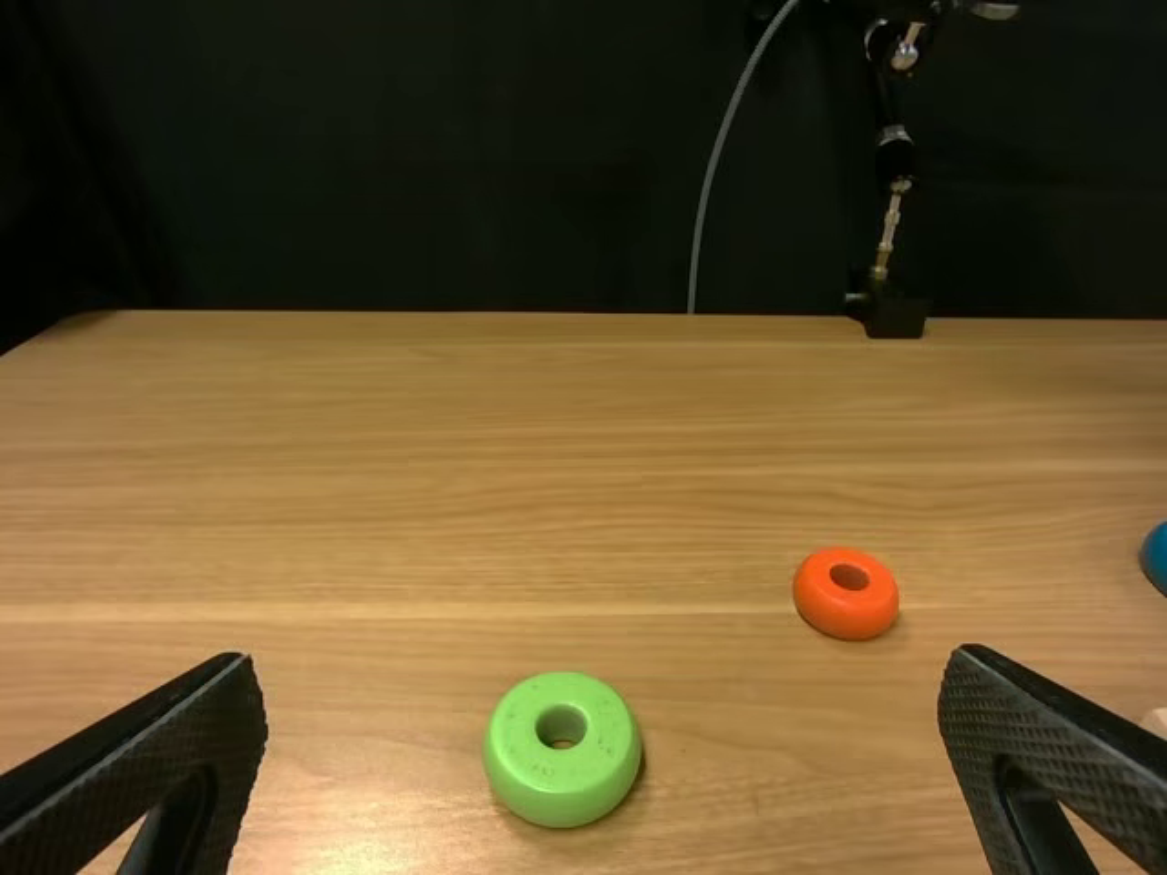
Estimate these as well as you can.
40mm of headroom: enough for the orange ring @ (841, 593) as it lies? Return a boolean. True
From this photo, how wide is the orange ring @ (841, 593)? 42mm
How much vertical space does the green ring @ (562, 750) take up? 22mm
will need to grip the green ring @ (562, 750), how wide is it 49mm
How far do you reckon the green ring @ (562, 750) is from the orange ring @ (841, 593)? 136mm
